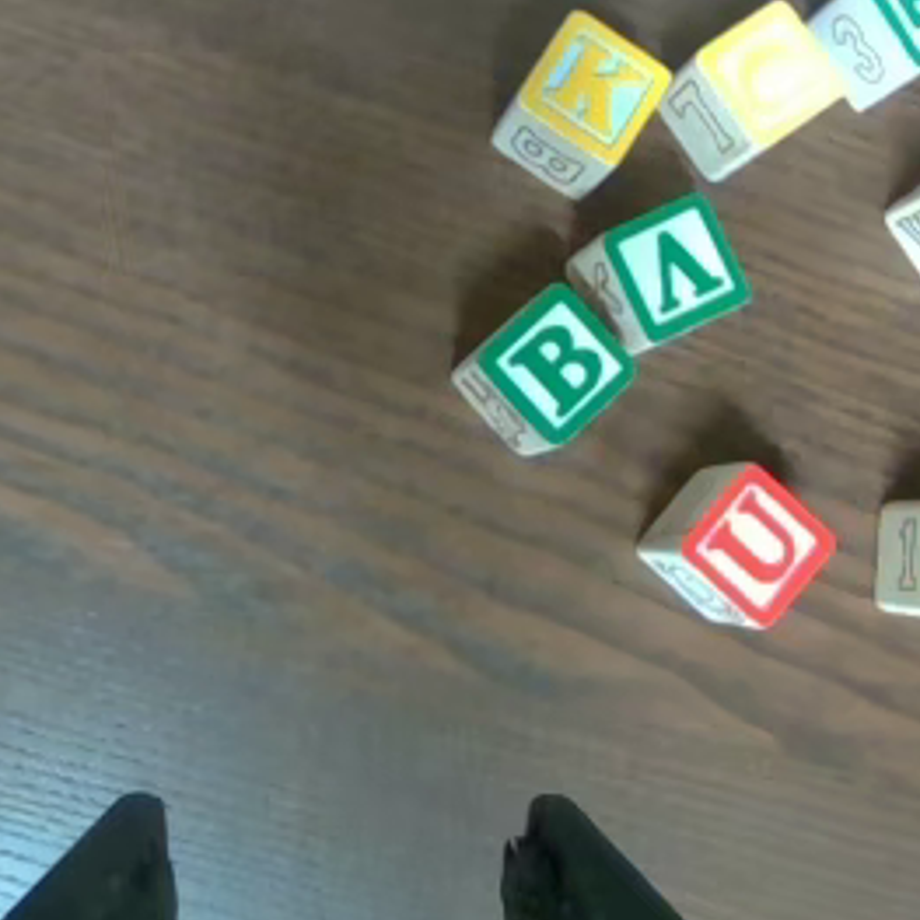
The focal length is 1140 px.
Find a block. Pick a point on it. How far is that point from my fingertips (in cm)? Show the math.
Where the fingertips would meet: pixel (322, 862), depth ~ 9.5 cm
Block: pixel (585, 103), depth ~ 28.0 cm
Forward = object depth - fingertip depth = 28.0 - 9.5 = 18.5 cm
Right of the fingertips ~ 6.3 cm
Down from the fingertips ~ -12.2 cm
Straight-line distance = sqrt(forward**2 + right**2 + down**2) = sqrt(18.5**2 + 6.3**2 + (-12.2)**2) = 23.0 cm
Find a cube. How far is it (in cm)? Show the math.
Pixel: (547, 372)
Edges: (505, 329), (586, 420)
Size in pixels = sqrt((586 - 505)**2 + (420 - 329)**2) = 122 px
Real size ~ 3.0 cm
Distance from the camera = focal length * real size / size in pixels = 1140 * 3.0 / 122 = 28.0 cm
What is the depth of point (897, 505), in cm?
30.4
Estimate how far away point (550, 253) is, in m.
0.308
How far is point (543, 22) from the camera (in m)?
0.312
